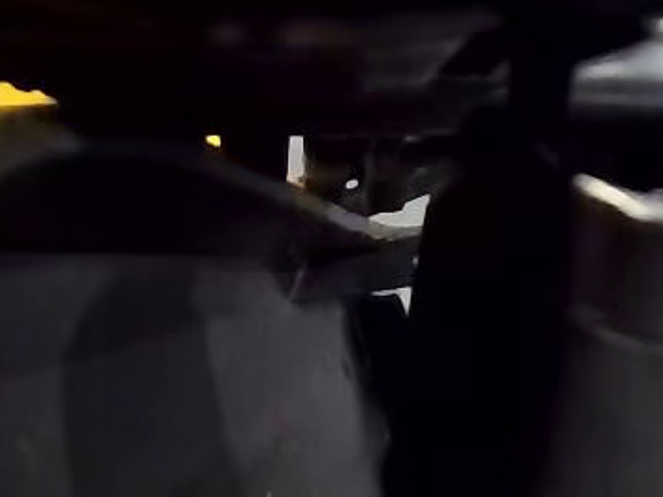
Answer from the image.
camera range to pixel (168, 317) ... 3 inches
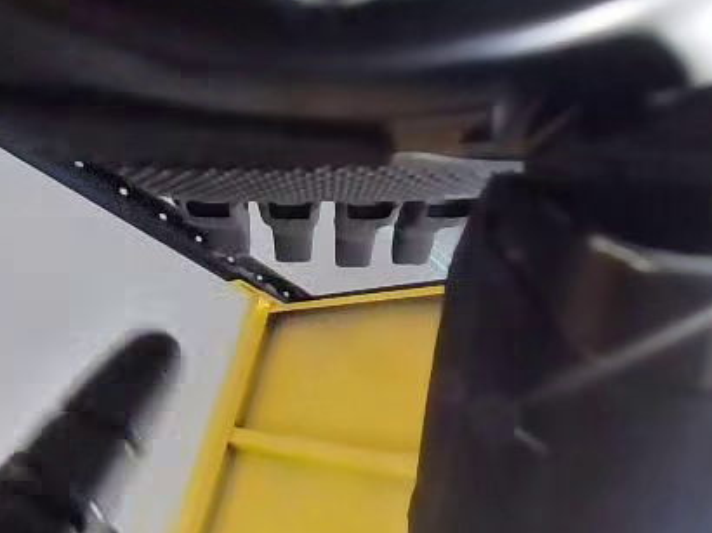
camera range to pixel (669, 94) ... 2 inches
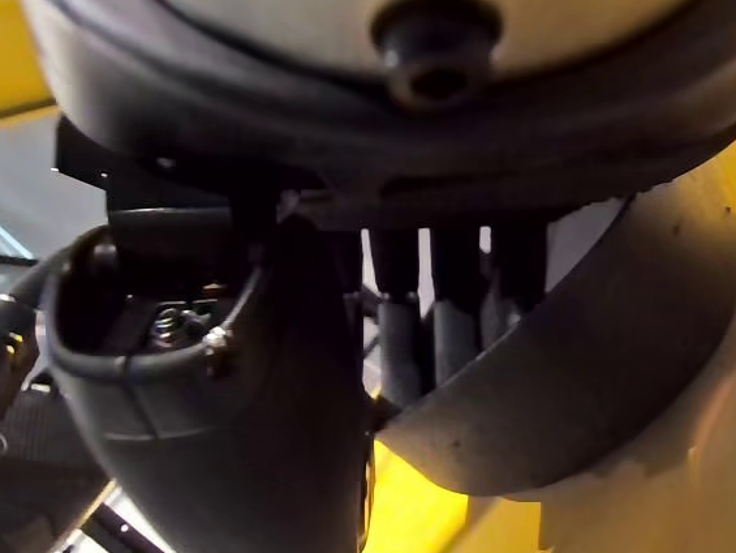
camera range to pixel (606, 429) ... 3 inches
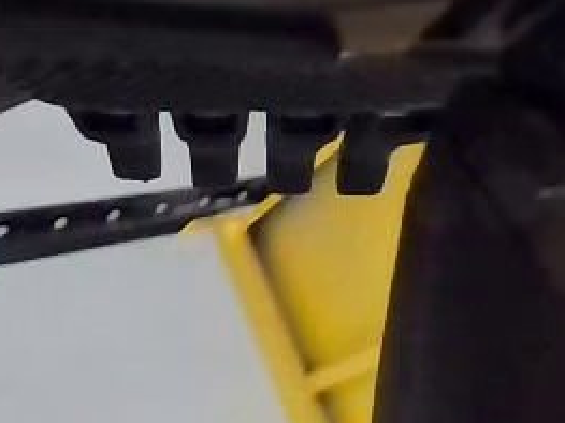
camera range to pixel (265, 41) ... 2 inches
